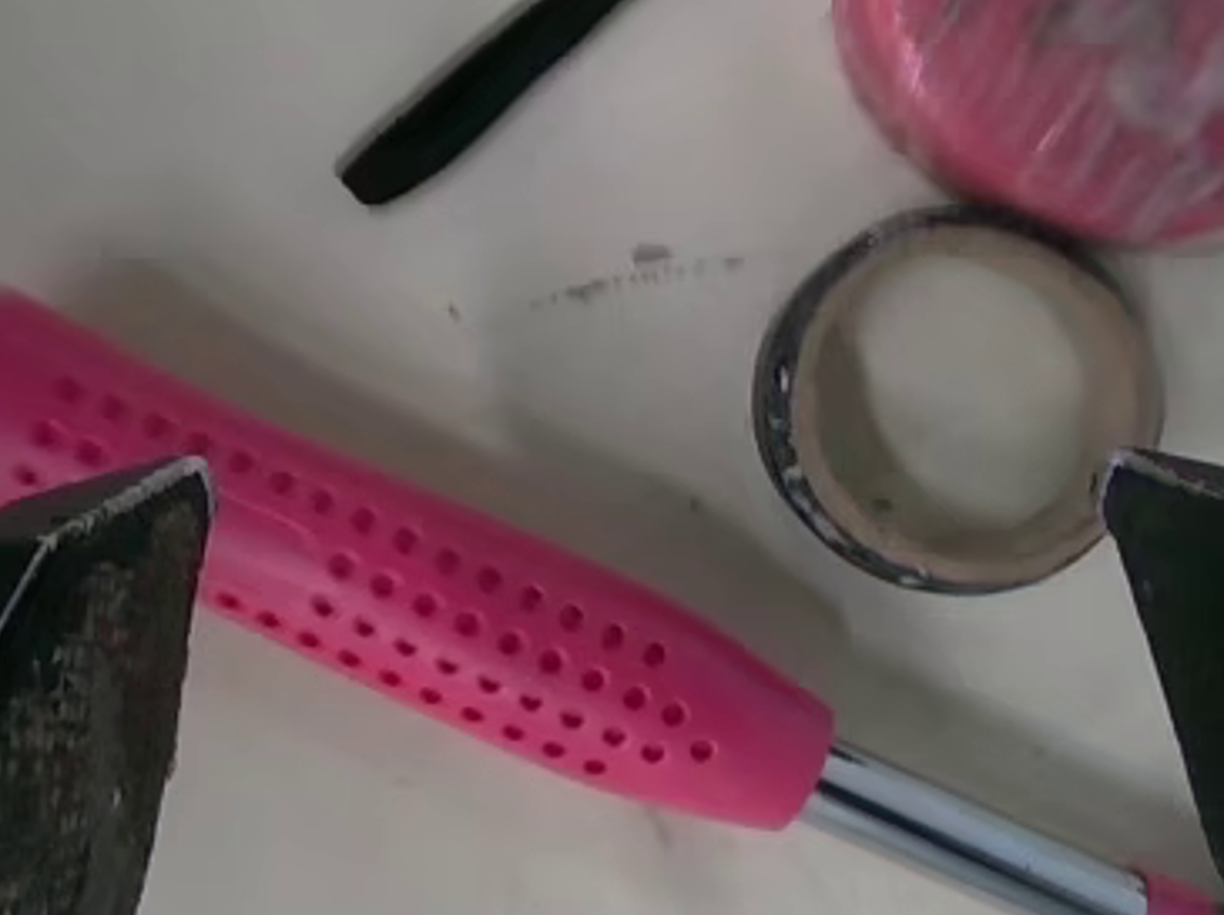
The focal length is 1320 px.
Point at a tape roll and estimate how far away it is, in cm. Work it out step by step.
Position in the image: (840, 470)
Opposite edges: (859, 568), (1049, 233)
Size in pixels = √((1049 − 859)² + (568 − 233)²) = 385 px
True size ≈ 4.3 cm
Depth = focal length × true size / size in pixels = 1320 × 4.3 / 385 = 14.7 cm
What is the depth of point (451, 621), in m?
0.137
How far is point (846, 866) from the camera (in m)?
0.150
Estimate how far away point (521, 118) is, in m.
0.148
